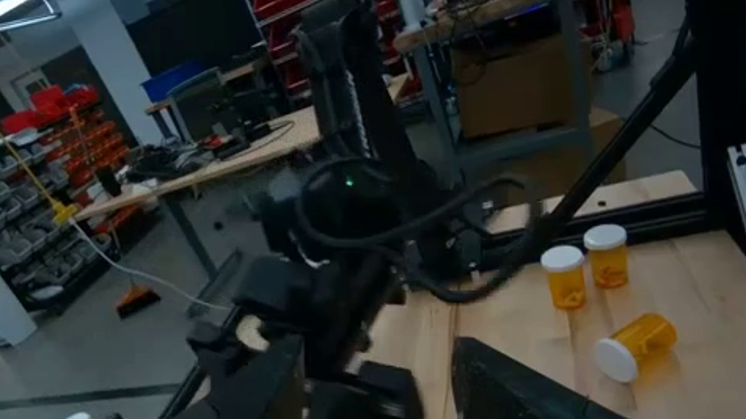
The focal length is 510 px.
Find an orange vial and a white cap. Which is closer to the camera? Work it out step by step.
Orange vial: pixel (644, 339), depth ≈ 50.3 cm
White cap: pixel (607, 237), depth ≈ 60.4 cm
Compare the depths: 50.3 < 60.4
Answer: orange vial
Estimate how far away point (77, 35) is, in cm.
480.0
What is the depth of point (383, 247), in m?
0.37
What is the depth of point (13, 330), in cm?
351.8
